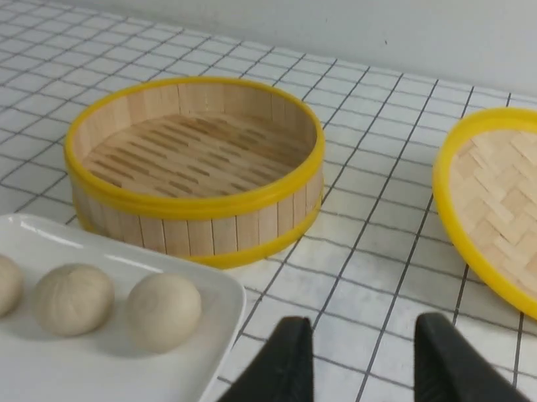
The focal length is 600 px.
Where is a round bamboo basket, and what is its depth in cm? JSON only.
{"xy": [195, 149], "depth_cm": 56.5}
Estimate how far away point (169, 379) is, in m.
0.387
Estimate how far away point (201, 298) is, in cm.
43.6
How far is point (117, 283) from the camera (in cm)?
45.3
